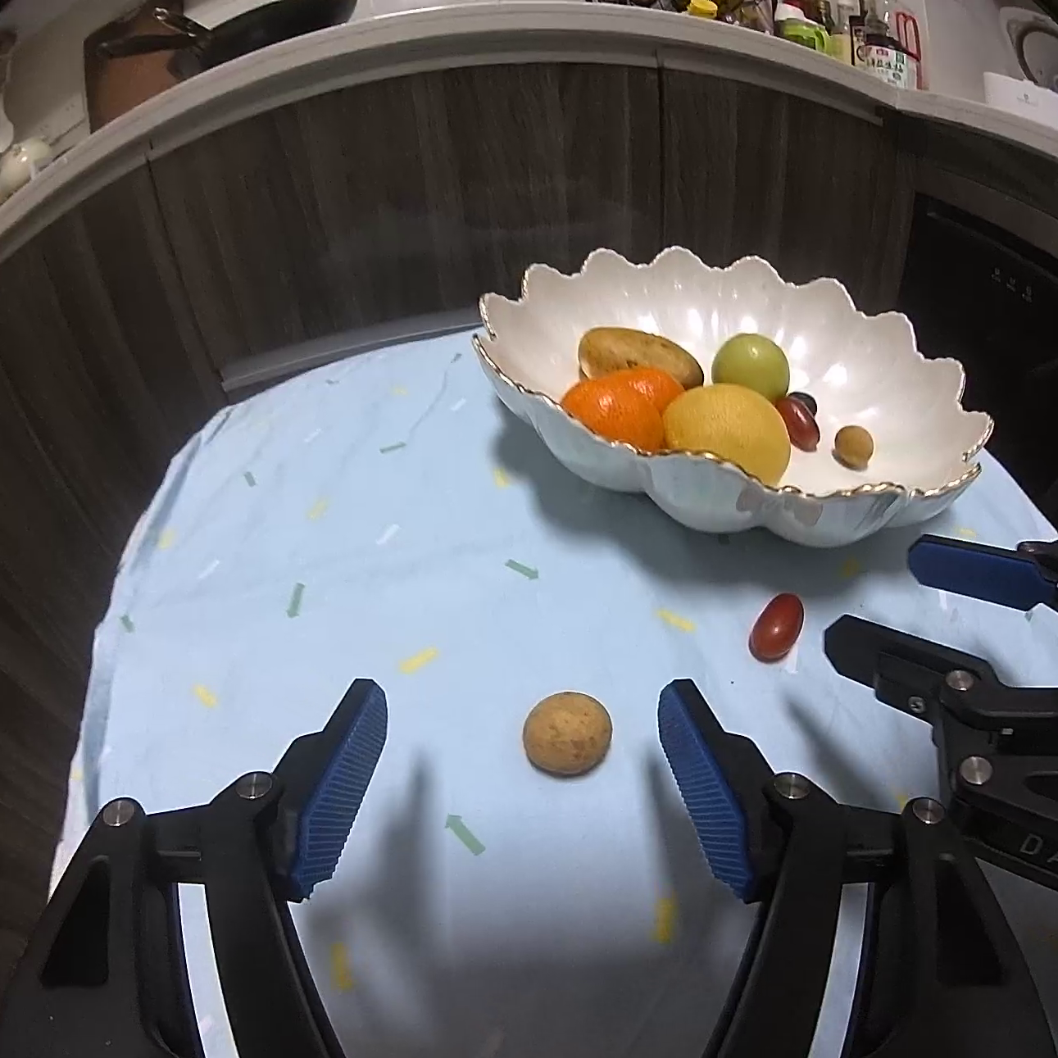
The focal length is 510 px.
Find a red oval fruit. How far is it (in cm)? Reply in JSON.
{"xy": [776, 626], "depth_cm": 16.7}
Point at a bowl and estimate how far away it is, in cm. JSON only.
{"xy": [736, 273], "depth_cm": 31.0}
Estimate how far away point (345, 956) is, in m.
0.108
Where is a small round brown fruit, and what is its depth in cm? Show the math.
Location: (565, 732)
Opposite edges: (521, 734), (612, 734)
Span in the image = 612 - 521 = 91 px
Real span ~ 2.7 cm
Distance = focal length * real span / span in the image = 510 * 2.7 / 91 = 15.1 cm
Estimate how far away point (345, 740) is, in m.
0.088
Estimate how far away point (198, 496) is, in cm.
25.7
